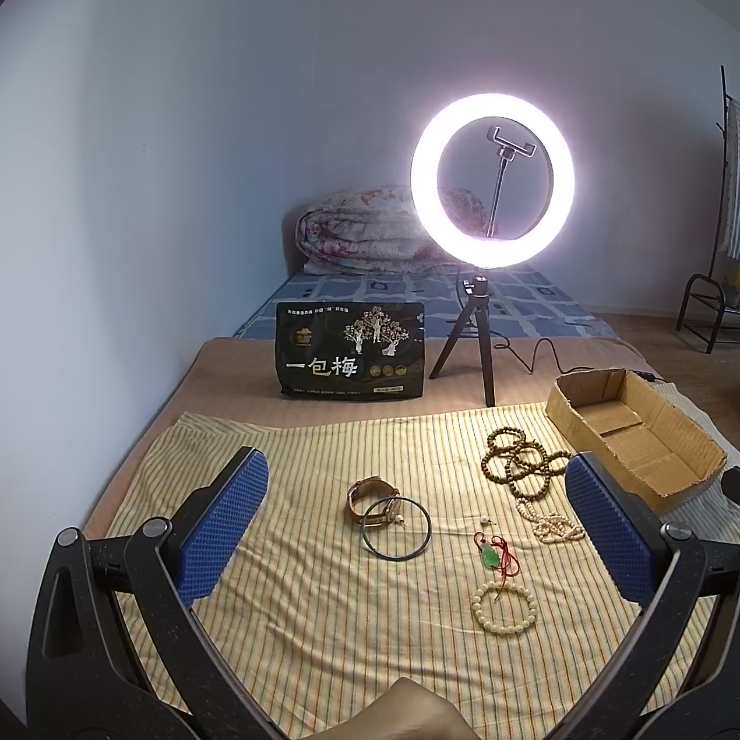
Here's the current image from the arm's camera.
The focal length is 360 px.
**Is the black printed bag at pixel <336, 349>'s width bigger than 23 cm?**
No

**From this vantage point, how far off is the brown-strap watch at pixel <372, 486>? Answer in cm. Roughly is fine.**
39 cm, roughly.

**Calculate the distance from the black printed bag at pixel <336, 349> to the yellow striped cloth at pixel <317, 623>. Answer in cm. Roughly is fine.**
Close to 39 cm.

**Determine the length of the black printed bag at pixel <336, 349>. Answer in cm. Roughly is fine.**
That's around 23 cm.

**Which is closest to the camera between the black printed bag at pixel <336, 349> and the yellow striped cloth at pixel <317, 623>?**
Looks like the yellow striped cloth.

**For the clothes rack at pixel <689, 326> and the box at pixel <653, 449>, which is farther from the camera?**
It would be the clothes rack.

